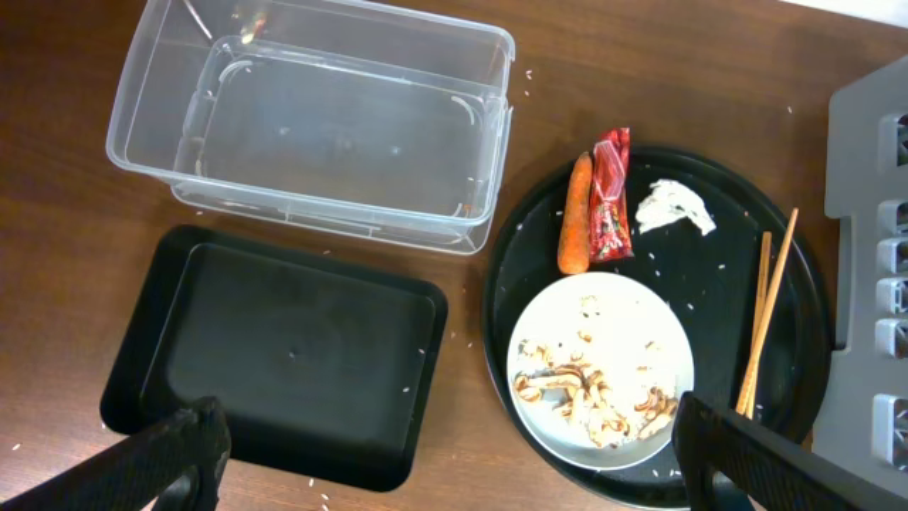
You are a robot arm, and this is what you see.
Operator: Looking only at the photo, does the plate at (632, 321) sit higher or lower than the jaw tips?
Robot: Higher.
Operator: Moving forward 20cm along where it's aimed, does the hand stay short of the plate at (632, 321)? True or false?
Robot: True.
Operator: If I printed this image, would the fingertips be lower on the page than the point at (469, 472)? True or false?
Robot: False.
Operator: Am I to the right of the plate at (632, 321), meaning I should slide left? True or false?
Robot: False.
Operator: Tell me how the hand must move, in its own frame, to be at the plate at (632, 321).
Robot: Right 17.8cm, down 19.1cm, forward 31.8cm.
